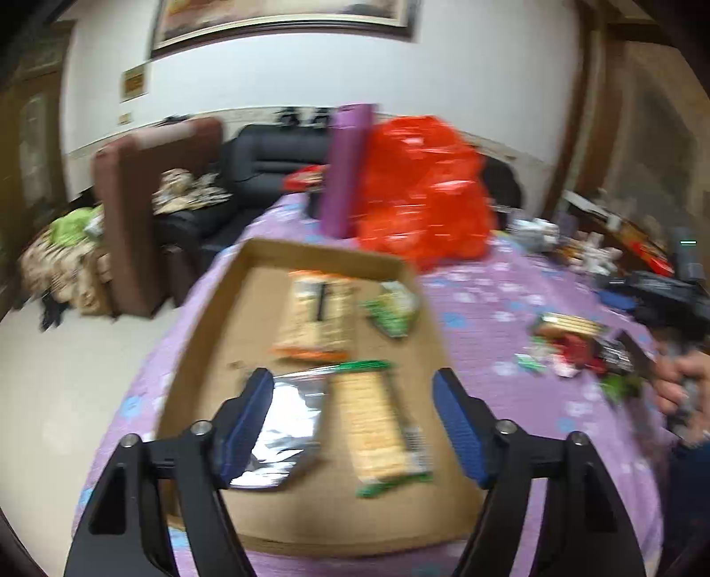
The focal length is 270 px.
Determine whether the cardboard tray at pixel (320,251) is positioned farther from the camera than the orange cracker pack at pixel (317,315). (yes/no)

yes

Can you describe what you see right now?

I see my gripper over an open box of packaged items on a purple patterned tablecloth, with a red plastic bag behind it, a black sofa in the background and someone's hand at the right.

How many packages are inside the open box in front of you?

There are four packages in the box.

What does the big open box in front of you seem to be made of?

It seems to be made of brown cardboard.

